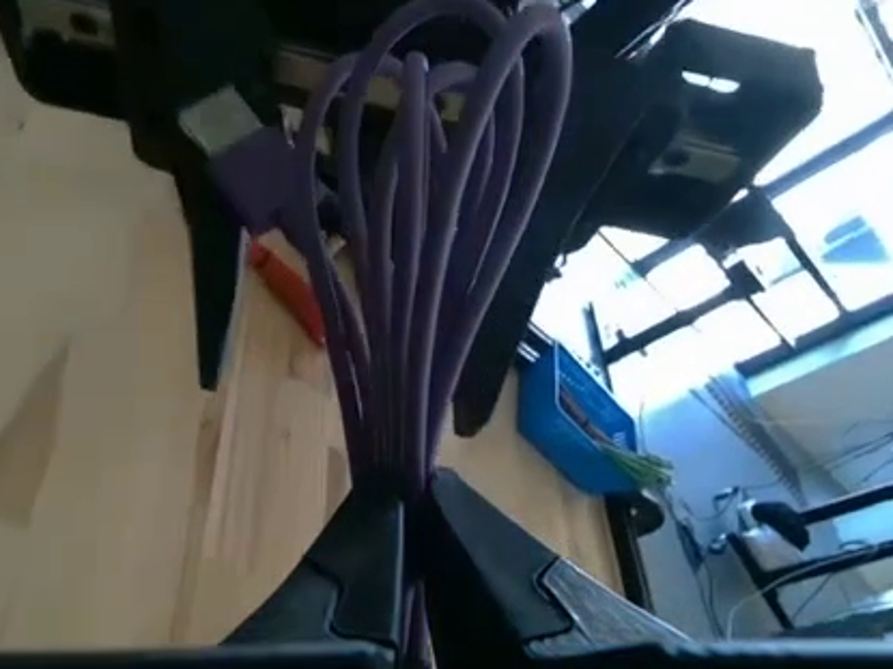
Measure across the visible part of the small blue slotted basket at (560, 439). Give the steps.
Real size: about 16.7 cm
Edge pixels: (524, 372), (638, 486)
Apparent size = sqrt((638 - 524)^2 + (486 - 372)^2) = 161 px
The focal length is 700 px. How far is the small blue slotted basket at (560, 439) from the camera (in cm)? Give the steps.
Depth = focal length * real size / apparent size = 700 * 16.7 / 161 = 72.6 cm
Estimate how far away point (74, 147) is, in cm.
45.4
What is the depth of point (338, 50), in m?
0.158
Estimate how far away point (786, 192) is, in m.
4.114
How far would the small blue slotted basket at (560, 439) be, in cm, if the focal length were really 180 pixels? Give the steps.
Depth = focal length * real size / apparent size = 180 * 16.7 / 161 = 18.7 cm
